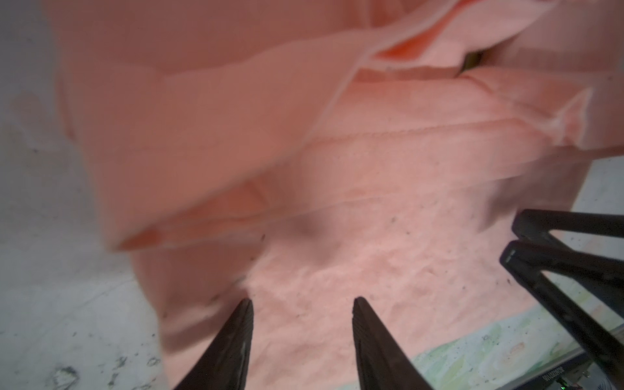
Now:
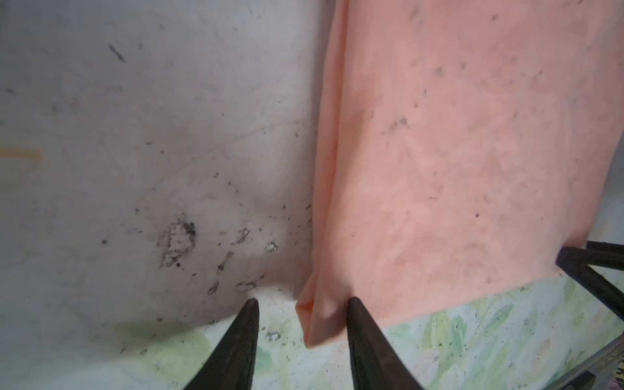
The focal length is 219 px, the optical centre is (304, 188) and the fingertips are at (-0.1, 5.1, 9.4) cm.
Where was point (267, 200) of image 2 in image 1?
[134, 335]
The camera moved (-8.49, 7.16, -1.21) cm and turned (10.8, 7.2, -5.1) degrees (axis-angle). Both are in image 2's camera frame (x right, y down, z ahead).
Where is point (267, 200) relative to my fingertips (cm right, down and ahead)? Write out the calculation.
In image 1: (134, 335)
Lens distortion: small
With the camera's turn undone = (134, 335) rotated by (-10.8, -7.2, 5.1) degrees = (28, 408)
Shift in x = 28 - 267 = -239 px
Pixels from centre = 28 - 304 = -276 px
Depth = (focal length * move right - pixels from centre * move ahead) / shift = (219 * (-8.49) - (-276) * (-1.21)) / (-239) = (-1859.31 - 333.96) / (-239) = -2193.27 / (-239) = 9.2 cm
Right of the camera = (x - centre x) * depth / focal length = (267 - 304) * 9.2 / 219 = -1.6 cm
Down from the camera = (y - centre y) * depth / focal length = (200 - 188) * 9.2 / 219 = 0.5 cm
Offset = (right, down, depth) - fingertips = (-1.6, 0.5, 9.2) - (-0.1, 5.1, 9.4) = (-1.5, -4.6, -0.2) cm
If I closed now, would that point be between the fingertips? no
